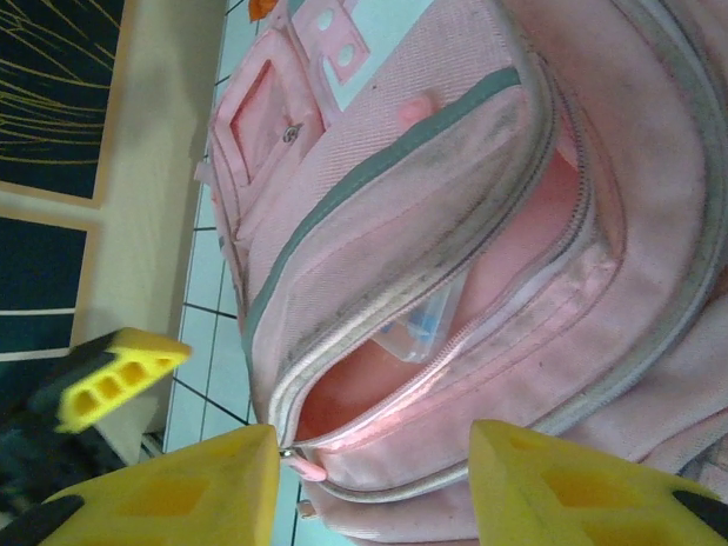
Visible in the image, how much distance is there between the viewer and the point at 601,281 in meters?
0.158

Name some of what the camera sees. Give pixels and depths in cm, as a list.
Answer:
- pocket (479, 330): 17.9 cm

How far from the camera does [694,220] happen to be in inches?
5.52

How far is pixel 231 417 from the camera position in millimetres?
483

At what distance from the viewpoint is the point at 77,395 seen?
0.212 m

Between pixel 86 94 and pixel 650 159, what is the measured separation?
26.55 inches

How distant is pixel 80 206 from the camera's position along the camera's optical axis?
0.604m

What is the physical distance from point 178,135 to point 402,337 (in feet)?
1.955

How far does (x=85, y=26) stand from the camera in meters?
0.600

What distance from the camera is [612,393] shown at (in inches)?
6.11

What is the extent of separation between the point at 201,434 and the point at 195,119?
45.0cm

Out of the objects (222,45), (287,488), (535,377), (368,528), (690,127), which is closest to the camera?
(690,127)

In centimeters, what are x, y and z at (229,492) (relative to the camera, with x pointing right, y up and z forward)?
(-1.9, -3.1, 6.5)

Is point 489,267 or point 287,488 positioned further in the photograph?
point 287,488

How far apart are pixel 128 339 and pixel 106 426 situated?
509 mm

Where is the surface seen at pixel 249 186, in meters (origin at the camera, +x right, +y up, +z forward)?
(-0.085, 0.064, 0.346)

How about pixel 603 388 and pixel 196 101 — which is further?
pixel 196 101

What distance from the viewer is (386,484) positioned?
0.219 meters
